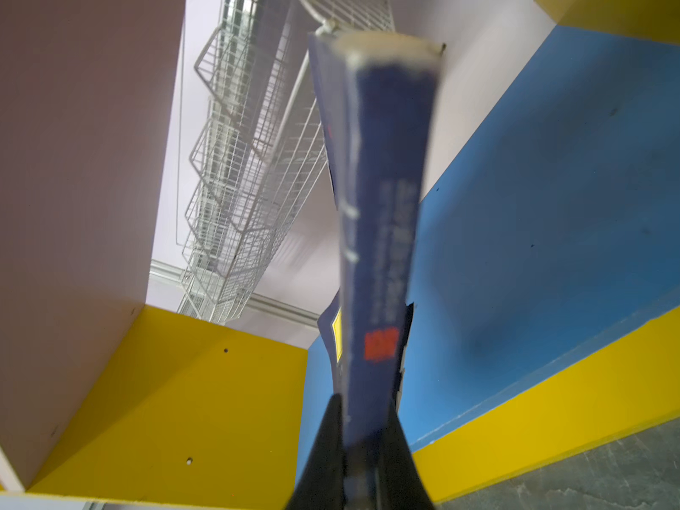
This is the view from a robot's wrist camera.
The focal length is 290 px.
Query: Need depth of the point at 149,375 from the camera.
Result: 372 millimeters
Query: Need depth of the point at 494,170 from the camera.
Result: 223 millimeters
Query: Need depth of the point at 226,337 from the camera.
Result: 443 millimeters
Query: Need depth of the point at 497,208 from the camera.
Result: 204 millimeters
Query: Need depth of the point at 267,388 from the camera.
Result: 422 millimeters
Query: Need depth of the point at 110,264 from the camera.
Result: 259 millimeters
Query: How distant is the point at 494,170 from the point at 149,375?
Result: 438 millimeters
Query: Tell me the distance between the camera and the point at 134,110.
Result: 203 millimeters
